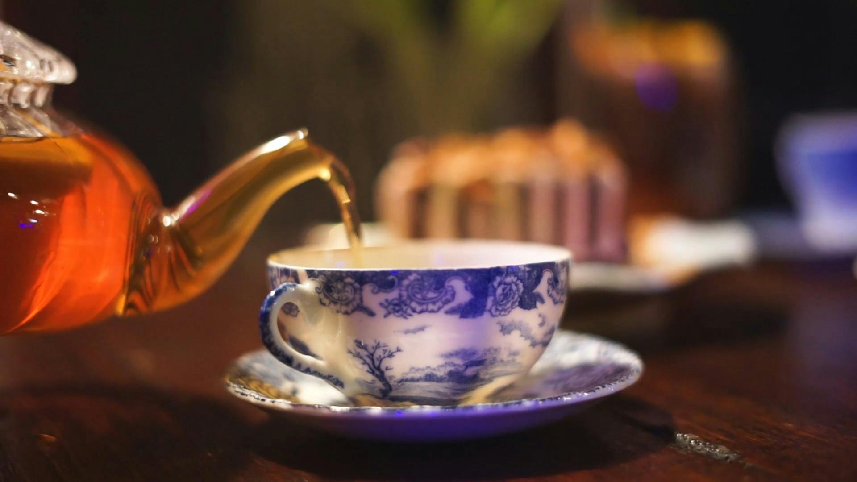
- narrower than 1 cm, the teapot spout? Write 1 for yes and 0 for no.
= 0
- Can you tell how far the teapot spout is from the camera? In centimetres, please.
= 38.9
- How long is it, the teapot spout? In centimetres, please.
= 8.4
